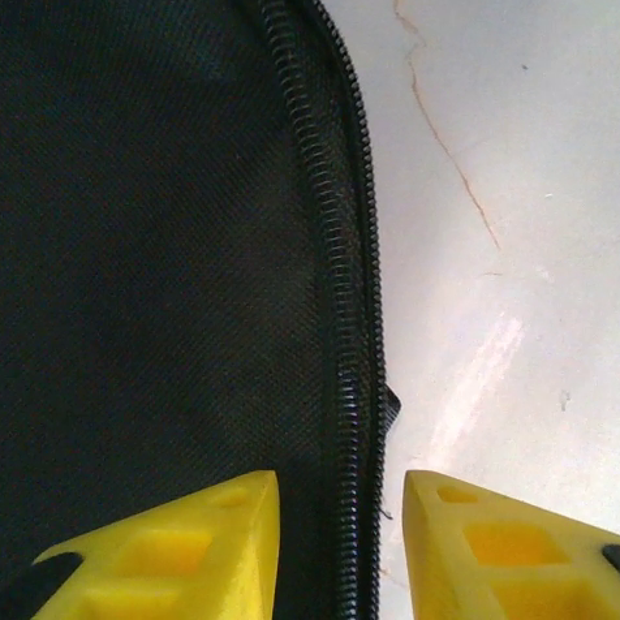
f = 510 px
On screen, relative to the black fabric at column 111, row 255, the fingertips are lower.
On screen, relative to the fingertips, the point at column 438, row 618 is lower.
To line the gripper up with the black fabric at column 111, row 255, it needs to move 6.8 centimeters to the left.
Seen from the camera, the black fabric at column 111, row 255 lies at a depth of 15.2 centimeters.
